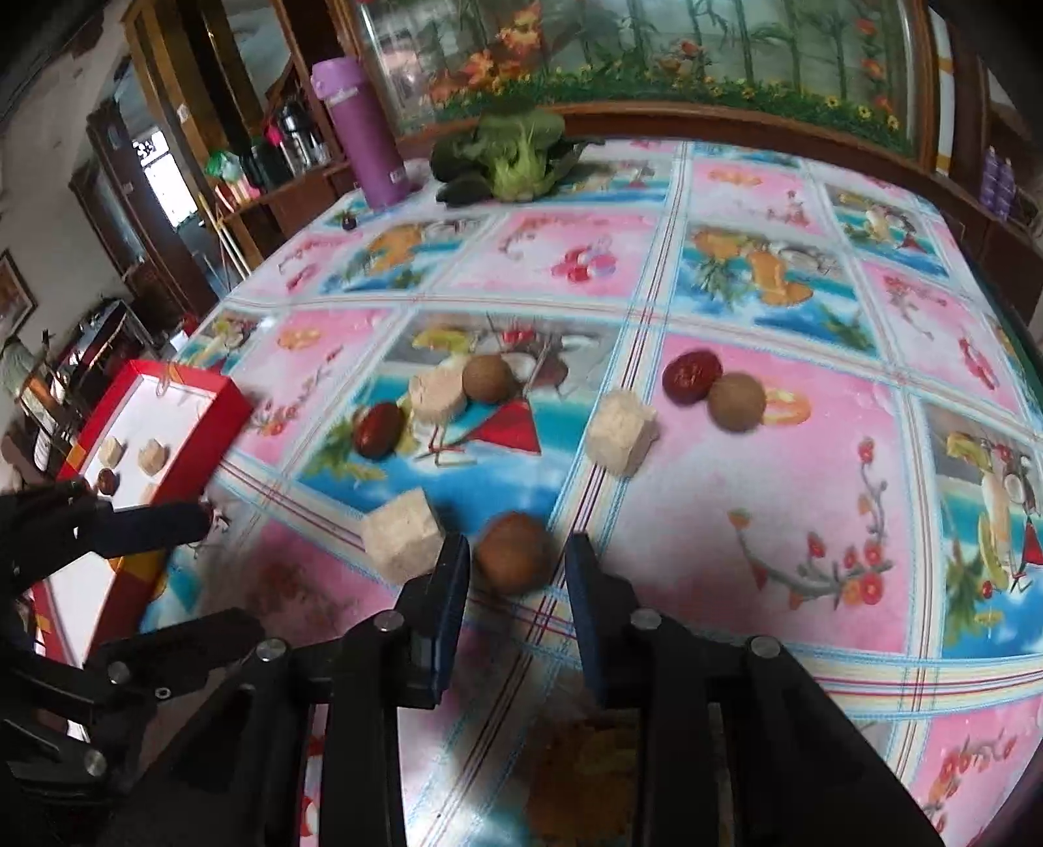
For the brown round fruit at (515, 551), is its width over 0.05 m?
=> Nope
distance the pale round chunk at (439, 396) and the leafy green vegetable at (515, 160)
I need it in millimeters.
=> 256
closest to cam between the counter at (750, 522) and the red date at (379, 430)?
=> counter
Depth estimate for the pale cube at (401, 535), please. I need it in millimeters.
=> 119
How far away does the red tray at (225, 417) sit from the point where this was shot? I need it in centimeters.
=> 19.8
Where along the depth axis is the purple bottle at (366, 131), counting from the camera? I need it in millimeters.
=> 341
